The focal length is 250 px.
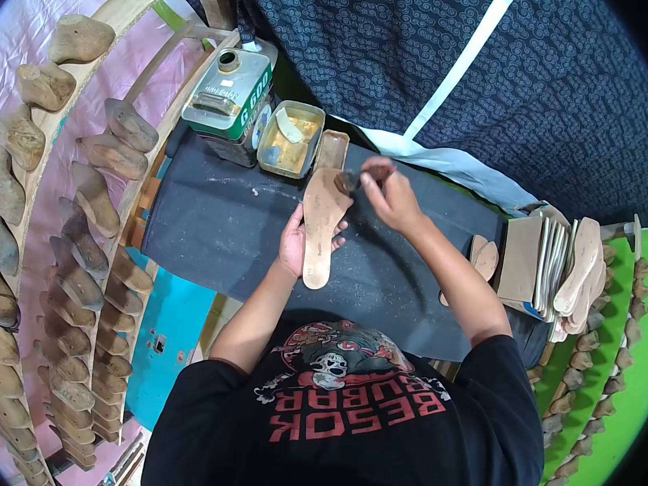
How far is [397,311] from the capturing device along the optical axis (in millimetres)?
587

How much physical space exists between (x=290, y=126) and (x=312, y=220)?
0.872 ft

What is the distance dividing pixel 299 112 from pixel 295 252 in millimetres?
351

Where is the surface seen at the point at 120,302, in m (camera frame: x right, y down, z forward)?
(-0.508, 0.154, 0.461)

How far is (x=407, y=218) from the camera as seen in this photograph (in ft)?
1.25

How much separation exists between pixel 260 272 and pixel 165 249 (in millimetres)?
253

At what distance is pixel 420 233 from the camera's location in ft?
1.28

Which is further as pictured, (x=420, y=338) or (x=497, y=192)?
(x=497, y=192)

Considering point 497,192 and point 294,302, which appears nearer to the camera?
point 294,302

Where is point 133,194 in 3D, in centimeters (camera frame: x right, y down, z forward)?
(-36.2, -9.3, 36.9)

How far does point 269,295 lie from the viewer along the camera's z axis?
44.5 centimetres

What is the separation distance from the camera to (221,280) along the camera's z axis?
0.54 meters

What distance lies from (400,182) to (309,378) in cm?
30.0

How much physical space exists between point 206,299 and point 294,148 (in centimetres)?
58.1

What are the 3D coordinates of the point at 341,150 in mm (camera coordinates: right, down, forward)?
(44, -222, 576)

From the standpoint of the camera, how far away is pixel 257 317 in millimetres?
422

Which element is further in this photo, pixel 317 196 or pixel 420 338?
pixel 420 338

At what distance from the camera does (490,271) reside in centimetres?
59.3

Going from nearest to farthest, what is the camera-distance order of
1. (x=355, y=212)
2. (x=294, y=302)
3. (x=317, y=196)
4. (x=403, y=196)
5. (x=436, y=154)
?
1. (x=403, y=196)
2. (x=317, y=196)
3. (x=294, y=302)
4. (x=355, y=212)
5. (x=436, y=154)

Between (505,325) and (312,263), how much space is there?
36.6 cm

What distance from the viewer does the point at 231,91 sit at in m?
0.34

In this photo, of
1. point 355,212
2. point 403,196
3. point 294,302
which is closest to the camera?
point 403,196

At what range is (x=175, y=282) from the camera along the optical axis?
0.77m
